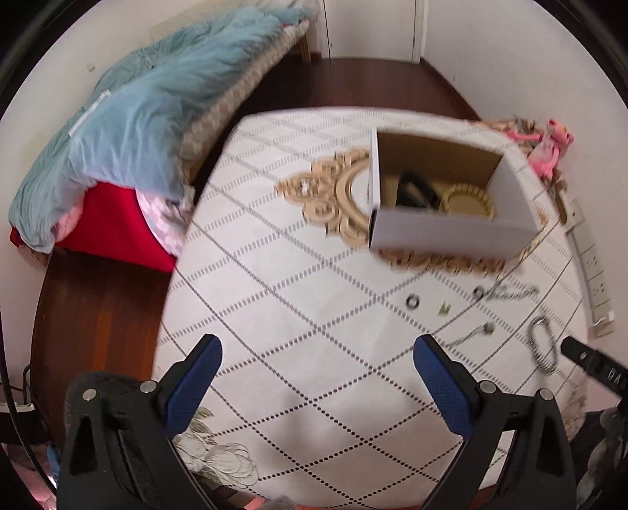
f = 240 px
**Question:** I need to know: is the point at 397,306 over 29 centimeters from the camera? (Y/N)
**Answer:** N

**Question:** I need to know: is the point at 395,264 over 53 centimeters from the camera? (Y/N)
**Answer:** N

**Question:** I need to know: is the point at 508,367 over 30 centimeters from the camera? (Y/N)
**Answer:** N

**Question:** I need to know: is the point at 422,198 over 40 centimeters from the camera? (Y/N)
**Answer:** N

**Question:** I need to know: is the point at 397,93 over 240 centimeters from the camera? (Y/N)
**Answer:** N

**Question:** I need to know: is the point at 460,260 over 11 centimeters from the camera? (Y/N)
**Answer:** Y

